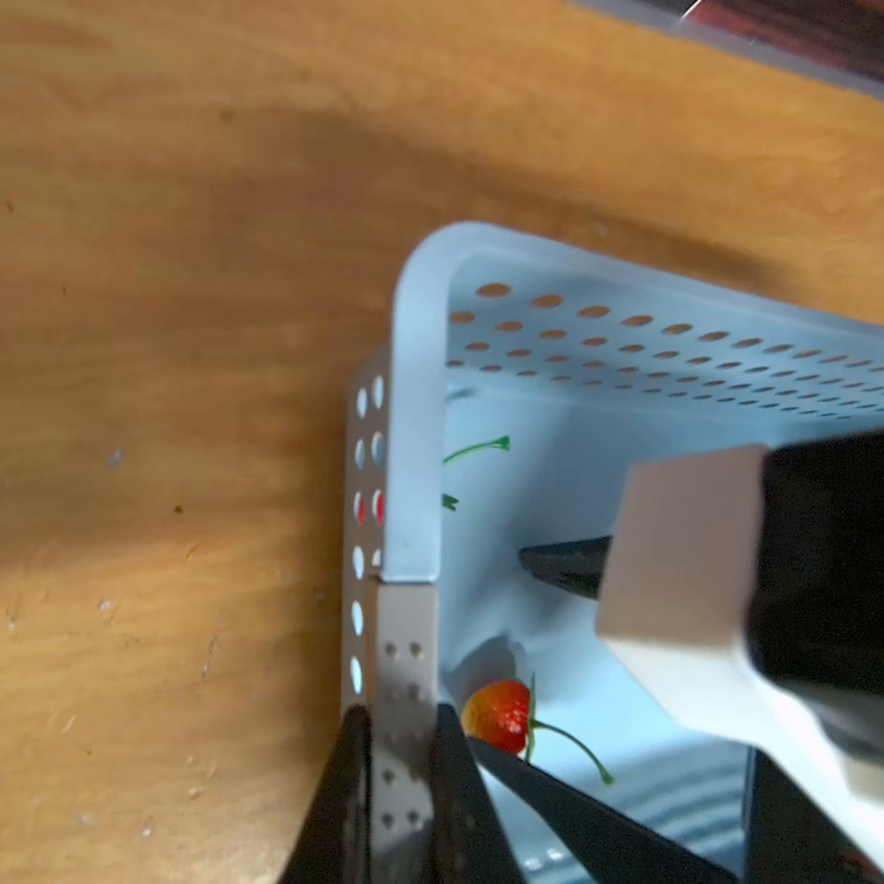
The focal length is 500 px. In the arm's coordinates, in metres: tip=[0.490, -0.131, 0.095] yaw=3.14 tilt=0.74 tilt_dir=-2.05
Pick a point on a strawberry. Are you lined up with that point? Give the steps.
Strawberry: at (499, 713)
Where the gripper would land if lowered straight down: (382, 723)
Offset right in the picture ~ 0.068 m
Offset up in the picture ~ -0.024 m (measured in the arm's xy plane; from this camera angle, the point appears above the landing spot)
Picture right, in the arm's axes = (cos(yaw), sin(yaw)) = (cos(3.14), sin(3.14)) = (-1.000, 0.002)
Picture up, in the arm's axes = (-sin(yaw), cos(yaw)) = (-0.002, -1.000)
Move = offset right * picture right + offset up * picture up = 0.068 * (-1.000, 0.002) + (-0.024) * (-0.002, -1.000) = (-0.068, 0.024) m
New position = tip + move = (0.490, -0.131) + (-0.068, 0.024) = (0.422, -0.107) m
Distance to move = sqrt((-0.068)**2 + 0.024**2) = 0.072 m
Lined up (within 0.02 m)? 0.072 >= 0.02, so no
